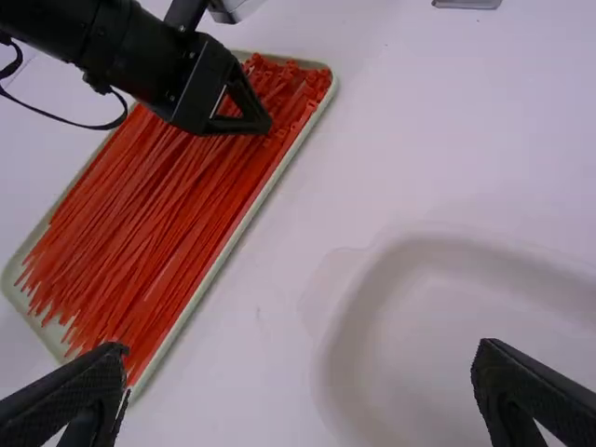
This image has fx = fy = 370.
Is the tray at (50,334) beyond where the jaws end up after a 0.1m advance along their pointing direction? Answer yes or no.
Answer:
yes
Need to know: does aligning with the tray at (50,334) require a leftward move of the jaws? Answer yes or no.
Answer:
yes
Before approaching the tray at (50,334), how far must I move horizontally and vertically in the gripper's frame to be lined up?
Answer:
left 0.248m, down 0.179m
